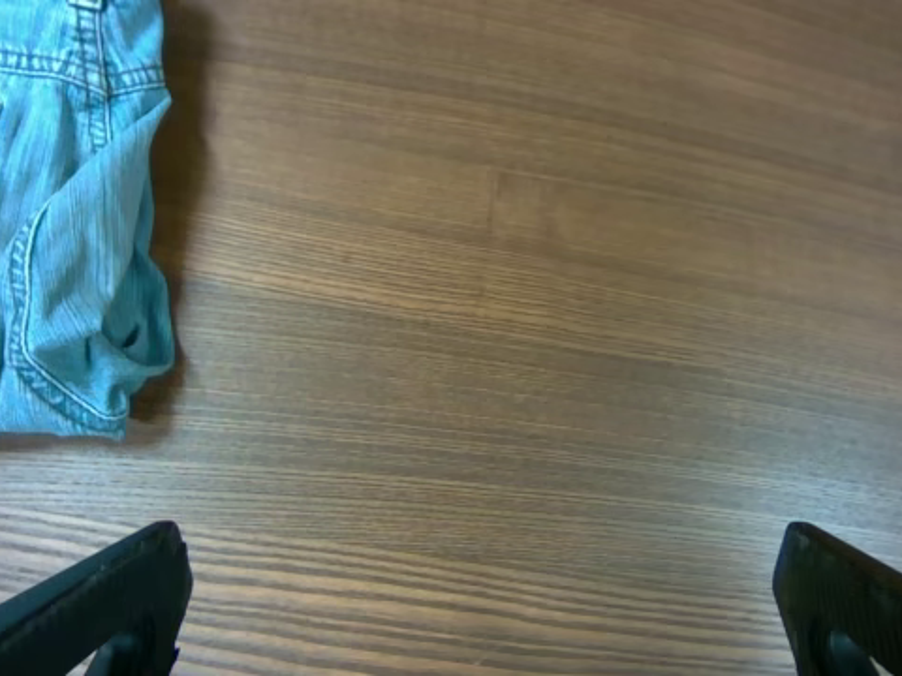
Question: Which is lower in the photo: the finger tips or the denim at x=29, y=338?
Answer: The finger tips

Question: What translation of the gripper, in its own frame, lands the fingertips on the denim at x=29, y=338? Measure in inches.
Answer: Left 6.9 in, down 1.2 in, forward 5.4 in

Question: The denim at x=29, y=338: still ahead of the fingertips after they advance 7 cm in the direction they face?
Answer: Yes

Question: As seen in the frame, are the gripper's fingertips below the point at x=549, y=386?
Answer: Yes

